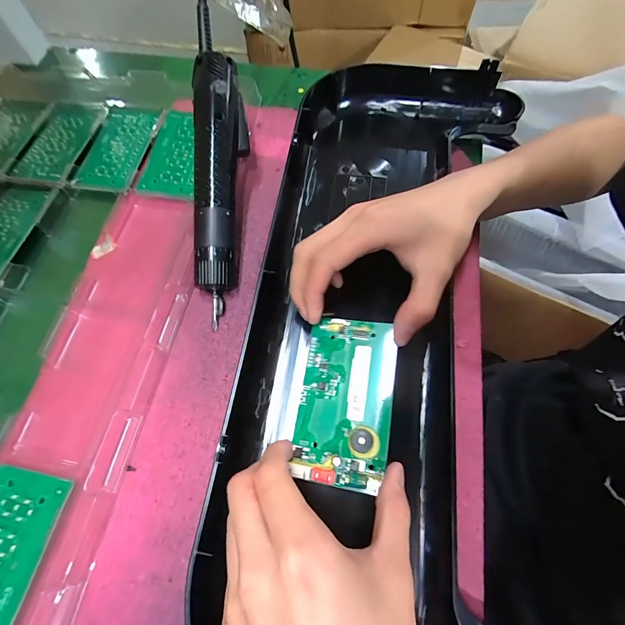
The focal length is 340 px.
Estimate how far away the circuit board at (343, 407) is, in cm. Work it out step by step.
Endpoints: (354, 320), (336, 486)
Real size ~ 10.9 cm
Size in the image = sqrt((354 - 336)**2 + (486 - 320)**2) = 167 px
Distance = focal length * real size / size in the image = 340 * 10.9 / 167 = 22.2 cm
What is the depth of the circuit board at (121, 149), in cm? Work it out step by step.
Endpoints: (138, 109), (98, 189)
Real size ~ 9.4 cm
Size in the image = sqrt((138 - 98)**2 + (189 - 109)**2) = 89 px
Distance = focal length * real size / size in the image = 340 * 9.4 / 89 = 35.9 cm
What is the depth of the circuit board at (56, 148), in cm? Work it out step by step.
Endpoints: (10, 174), (103, 110)
Real size ~ 12.3 cm
Size in the image = sqrt((103 - 10)**2 + (174 - 110)**2) = 113 px
Distance = focal length * real size / size in the image = 340 * 12.3 / 113 = 37.0 cm
